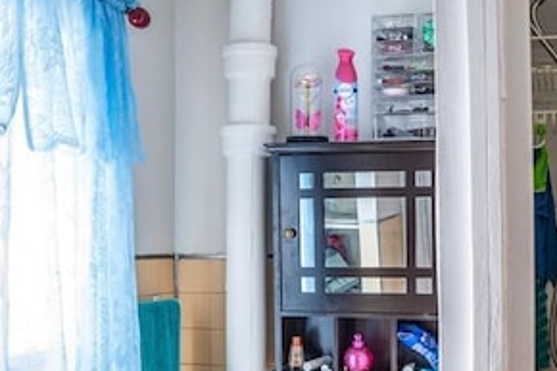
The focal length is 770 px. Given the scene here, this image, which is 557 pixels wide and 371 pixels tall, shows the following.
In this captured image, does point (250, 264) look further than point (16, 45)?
Yes

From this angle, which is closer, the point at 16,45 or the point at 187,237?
the point at 16,45

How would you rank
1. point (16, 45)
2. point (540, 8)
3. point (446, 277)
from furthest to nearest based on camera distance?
point (540, 8)
point (16, 45)
point (446, 277)

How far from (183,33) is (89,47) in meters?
0.24

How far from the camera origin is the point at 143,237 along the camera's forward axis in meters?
1.45

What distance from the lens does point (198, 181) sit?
60.2 inches

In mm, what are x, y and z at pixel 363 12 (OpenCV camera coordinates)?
(186, -370, 1702)

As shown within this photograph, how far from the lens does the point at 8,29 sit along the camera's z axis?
3.62 feet

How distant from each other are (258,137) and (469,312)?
78 centimetres

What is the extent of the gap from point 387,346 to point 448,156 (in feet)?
2.79

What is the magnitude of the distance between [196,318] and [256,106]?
1.45ft

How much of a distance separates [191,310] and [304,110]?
1.60 ft

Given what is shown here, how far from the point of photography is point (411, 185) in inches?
66.3

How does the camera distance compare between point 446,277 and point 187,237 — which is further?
point 187,237

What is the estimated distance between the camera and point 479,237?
0.88 meters

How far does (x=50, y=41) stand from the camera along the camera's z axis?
1231 mm

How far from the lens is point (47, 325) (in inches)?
46.5

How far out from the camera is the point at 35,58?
47.0 inches

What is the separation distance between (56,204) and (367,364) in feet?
2.58

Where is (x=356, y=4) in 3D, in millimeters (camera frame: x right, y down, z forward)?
(168, -382, 1687)

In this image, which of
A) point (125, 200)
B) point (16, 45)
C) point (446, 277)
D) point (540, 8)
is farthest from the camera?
point (540, 8)

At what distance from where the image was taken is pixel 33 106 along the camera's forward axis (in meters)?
1.19

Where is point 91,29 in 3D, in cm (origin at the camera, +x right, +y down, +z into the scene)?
(-32, -26, 135)
